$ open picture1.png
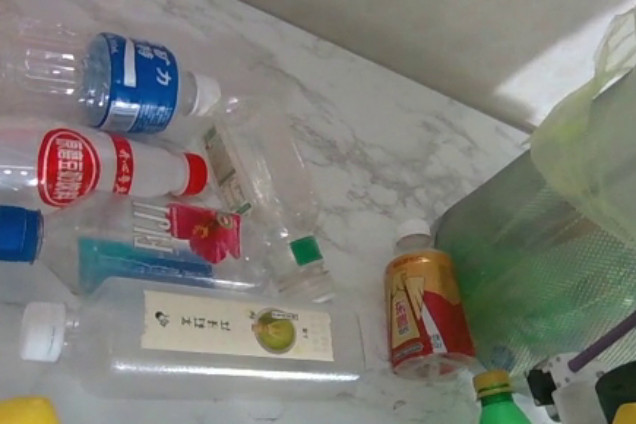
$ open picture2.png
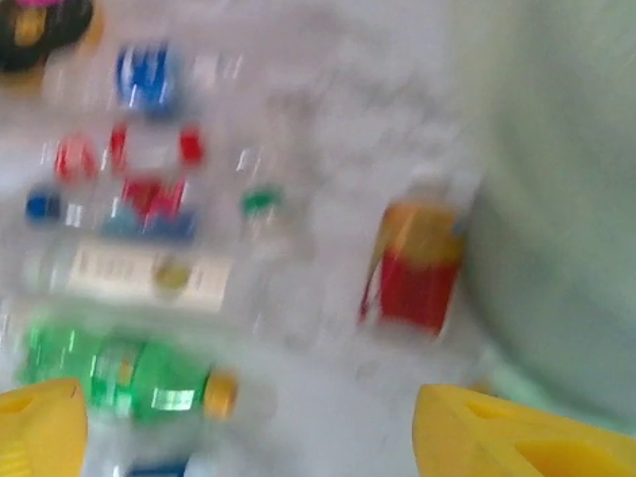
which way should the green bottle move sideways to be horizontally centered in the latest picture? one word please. Right.
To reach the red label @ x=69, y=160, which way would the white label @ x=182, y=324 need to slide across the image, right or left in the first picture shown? Left.
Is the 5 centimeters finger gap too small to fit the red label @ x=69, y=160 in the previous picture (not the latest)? No.
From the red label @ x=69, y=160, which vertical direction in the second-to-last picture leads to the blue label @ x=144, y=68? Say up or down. Up.
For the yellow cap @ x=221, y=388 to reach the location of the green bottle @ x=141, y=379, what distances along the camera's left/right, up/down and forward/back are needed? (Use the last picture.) Left by 5.4 centimeters; up by 0.7 centimeters; back by 0.2 centimeters.
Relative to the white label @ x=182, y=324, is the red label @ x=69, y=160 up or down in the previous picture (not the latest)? Up.
